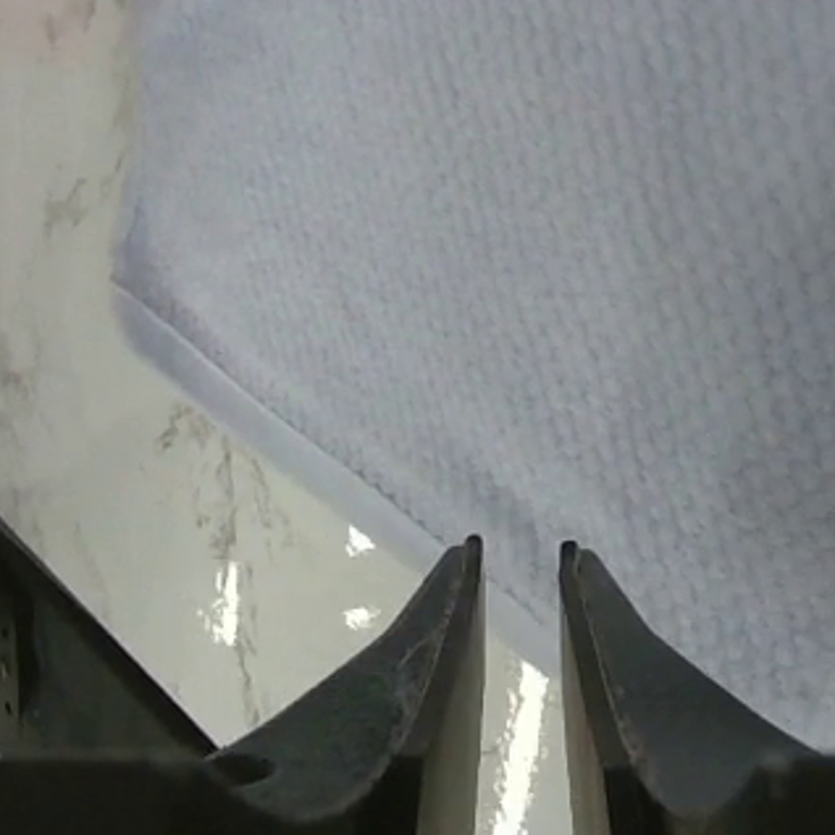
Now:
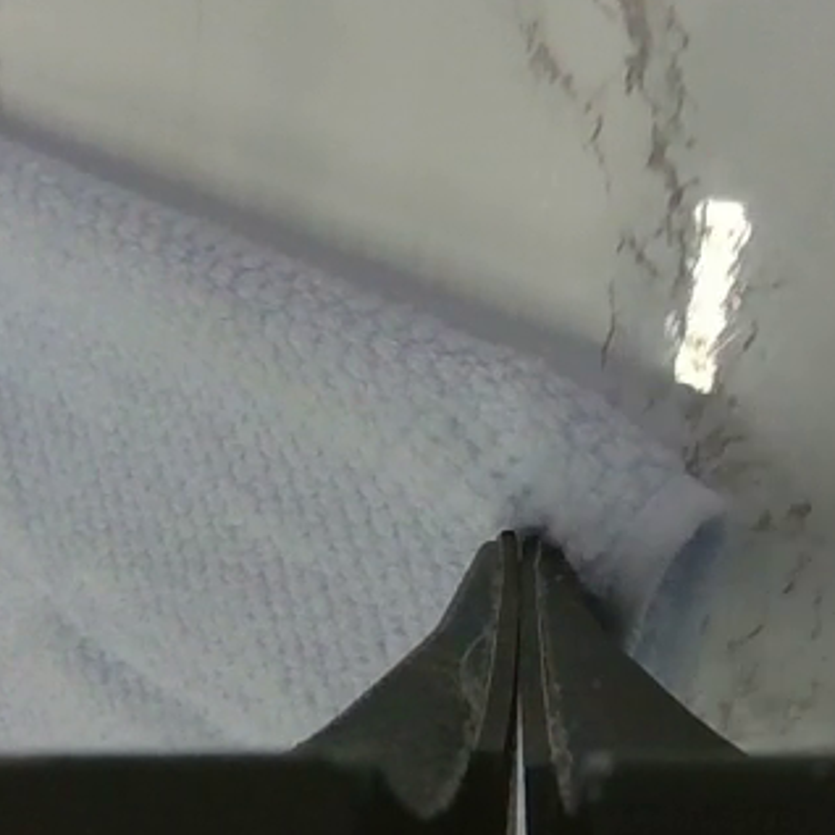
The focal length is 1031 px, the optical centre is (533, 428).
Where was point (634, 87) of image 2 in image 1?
out of view
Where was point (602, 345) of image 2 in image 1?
out of view
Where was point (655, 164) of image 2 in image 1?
out of view
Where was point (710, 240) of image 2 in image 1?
out of view
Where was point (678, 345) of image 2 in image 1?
out of view
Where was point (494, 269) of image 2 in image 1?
out of view
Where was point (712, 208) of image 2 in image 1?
out of view
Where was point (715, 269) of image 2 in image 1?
out of view
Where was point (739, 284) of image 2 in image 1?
out of view
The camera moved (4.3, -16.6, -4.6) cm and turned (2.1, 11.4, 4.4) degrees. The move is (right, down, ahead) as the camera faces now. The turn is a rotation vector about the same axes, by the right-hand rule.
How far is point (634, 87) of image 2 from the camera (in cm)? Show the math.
Same point in image 1: out of view, so can't triangulate
Estimated depth ≈ 13.3 cm
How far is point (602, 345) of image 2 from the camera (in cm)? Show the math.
Same point in image 1: out of view, so can't triangulate
Estimated depth ≈ 14.3 cm
